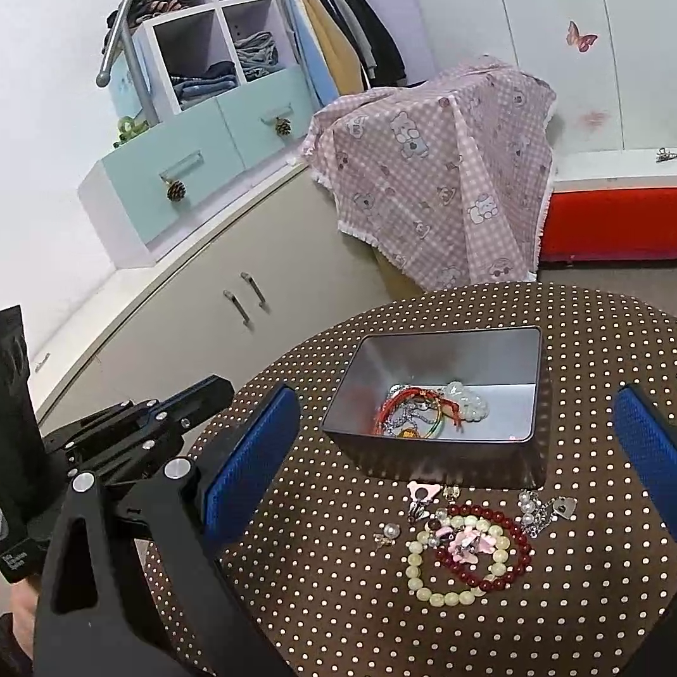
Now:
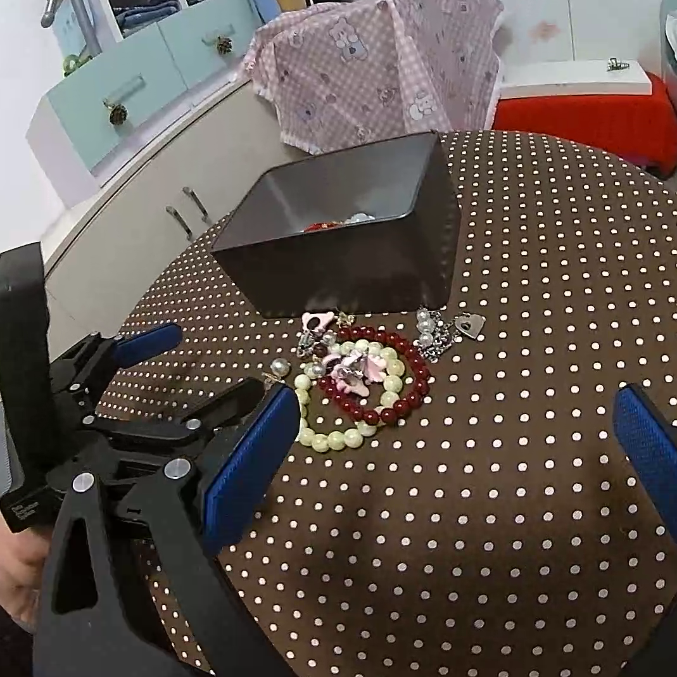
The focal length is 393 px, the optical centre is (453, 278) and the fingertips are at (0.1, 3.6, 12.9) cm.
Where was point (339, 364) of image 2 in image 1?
[454, 540]
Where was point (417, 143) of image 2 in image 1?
[523, 334]
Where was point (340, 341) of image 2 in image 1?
[450, 515]
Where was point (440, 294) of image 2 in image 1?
[538, 475]
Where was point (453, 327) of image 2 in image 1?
[550, 508]
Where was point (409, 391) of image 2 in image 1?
[514, 562]
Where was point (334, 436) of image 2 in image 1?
[450, 596]
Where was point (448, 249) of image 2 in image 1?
[545, 429]
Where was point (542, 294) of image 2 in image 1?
[624, 478]
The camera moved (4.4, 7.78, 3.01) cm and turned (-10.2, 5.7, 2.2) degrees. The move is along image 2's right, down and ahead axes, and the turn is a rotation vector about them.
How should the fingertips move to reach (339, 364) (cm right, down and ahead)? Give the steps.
Same point in image 1: (454, 540)
Lens distortion: too large to triangulate
Depth by eye: about 20.1 cm
Right of the camera: about -6.1 cm
Down from the camera: about 4.6 cm
Offset = (right, down, depth) - fingertips = (-6.1, 4.6, 20.1) - (0.1, 3.6, 12.9) = (-6.2, 1.0, 7.2) cm
Would the fingertips close on that exact spot? no
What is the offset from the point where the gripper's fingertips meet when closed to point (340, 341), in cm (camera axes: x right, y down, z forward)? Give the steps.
Same point in image 1: (450, 515)
Lens distortion: too large to triangulate
Depth by eye: about 21.5 cm
Right of the camera: about -6.4 cm
Down from the camera: about 3.6 cm
Offset = (right, down, depth) - fingertips = (-6.4, 3.6, 21.5) - (0.1, 3.6, 12.9) = (-6.5, 0.0, 8.6) cm
Would the fingertips close on that exact spot? no
